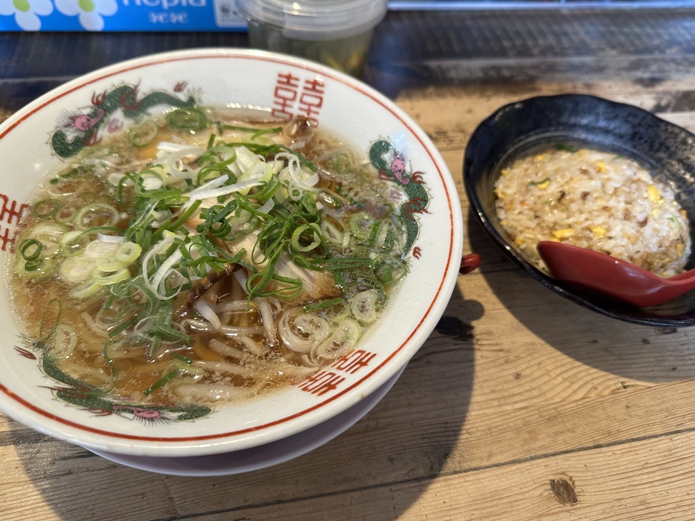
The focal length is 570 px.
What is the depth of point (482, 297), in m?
0.29
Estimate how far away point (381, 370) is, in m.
0.20
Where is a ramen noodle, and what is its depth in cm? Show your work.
Pixel: (204, 258)
Edge pixels: (12, 291), (402, 224)
Span in pixels = sqrt((402 - 12)**2 + (291 - 224)**2) = 396 px
Real span ~ 17.0 cm
Depth = focal length * real span / span in pixels = 570 * 17.0 / 396 = 24.5 cm
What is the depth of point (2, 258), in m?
0.23
